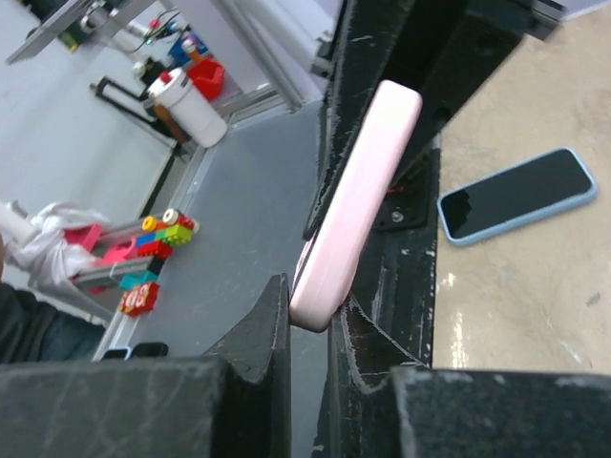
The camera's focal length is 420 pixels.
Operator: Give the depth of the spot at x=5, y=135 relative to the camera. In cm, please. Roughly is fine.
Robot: The spot at x=5, y=135 lies at roughly 231 cm from the camera.
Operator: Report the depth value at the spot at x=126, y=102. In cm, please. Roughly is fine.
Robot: The spot at x=126, y=102 sits 203 cm from the camera.
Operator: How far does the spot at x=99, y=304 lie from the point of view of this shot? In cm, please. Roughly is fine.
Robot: From the lens, the spot at x=99, y=304 is about 91 cm away.
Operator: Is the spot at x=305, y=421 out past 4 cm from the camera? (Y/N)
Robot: Y
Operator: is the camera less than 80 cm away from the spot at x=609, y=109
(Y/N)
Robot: Y
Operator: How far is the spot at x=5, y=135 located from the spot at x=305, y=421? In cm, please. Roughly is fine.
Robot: The distance separating the spot at x=5, y=135 and the spot at x=305, y=421 is roughly 283 cm.
